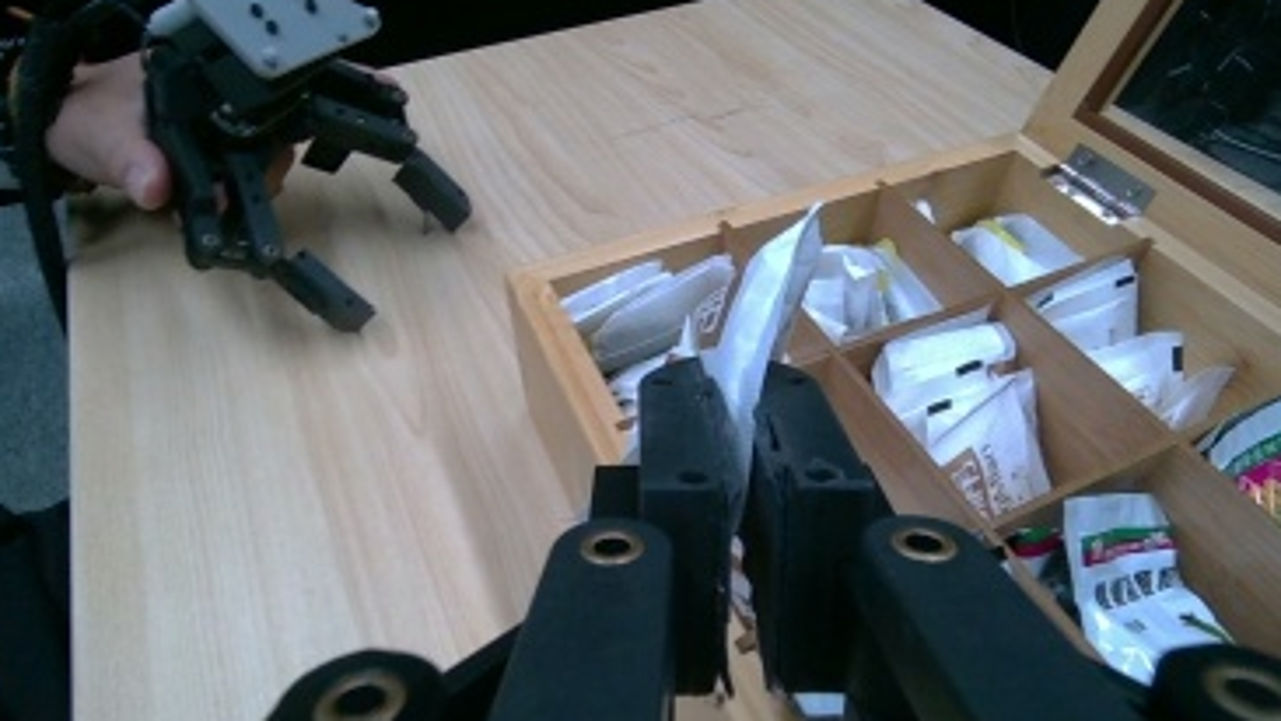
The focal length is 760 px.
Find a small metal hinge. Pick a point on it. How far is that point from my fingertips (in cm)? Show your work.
Where the fingertips would meet: pixel (720, 411), depth ≈ 11.2 cm
Small metal hinge: pixel (1086, 176), depth ≈ 30.2 cm
Forward = object depth − fingertip depth = 30.2 − 11.2 = 19.0 cm
Right of the fingertips ≈ 16.2 cm
Down from the fingertips ≈ -8.3 cm
Distance = √(forward² + right² + down²) = √(19.0² + 16.2² + (-8.3)²) = 26.3 cm
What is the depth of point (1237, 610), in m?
0.208
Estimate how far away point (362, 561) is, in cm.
26.7
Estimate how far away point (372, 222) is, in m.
0.400
